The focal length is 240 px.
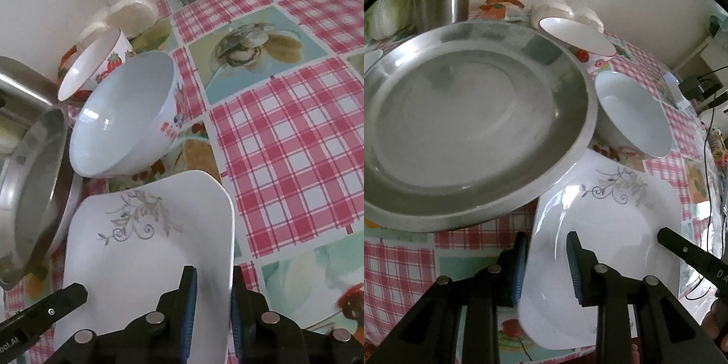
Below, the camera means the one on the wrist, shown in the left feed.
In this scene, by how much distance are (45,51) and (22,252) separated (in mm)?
513

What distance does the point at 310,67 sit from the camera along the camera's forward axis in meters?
0.15

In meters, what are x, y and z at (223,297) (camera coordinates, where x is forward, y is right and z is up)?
(0.102, 0.019, -0.055)

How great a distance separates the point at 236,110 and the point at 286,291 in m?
0.13

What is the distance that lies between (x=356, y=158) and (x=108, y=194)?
0.18 metres

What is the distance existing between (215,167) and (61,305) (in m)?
0.16

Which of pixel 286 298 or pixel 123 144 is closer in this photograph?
pixel 286 298

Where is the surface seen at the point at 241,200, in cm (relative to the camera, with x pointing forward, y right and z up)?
(14.8, 3.8, -1.2)

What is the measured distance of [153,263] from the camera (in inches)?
6.13

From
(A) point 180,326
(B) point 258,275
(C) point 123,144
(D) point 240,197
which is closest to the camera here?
(A) point 180,326

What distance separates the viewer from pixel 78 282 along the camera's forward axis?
0.598 ft

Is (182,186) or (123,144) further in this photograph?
(123,144)

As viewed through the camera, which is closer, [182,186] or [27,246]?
[182,186]

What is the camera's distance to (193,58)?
0.23 metres

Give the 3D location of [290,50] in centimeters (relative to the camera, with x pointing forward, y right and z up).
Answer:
(16.6, 8.9, 11.8)

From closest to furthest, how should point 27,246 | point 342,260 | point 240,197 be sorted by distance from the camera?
1. point 342,260
2. point 240,197
3. point 27,246

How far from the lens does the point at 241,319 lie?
2.79 inches

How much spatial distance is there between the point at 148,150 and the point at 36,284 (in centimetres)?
27.8

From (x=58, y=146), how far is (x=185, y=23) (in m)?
0.23

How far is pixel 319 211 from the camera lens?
0.12 m

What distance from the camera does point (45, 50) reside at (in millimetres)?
470

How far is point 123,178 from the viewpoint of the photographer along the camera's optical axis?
220 millimetres

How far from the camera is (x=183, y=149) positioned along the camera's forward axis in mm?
191
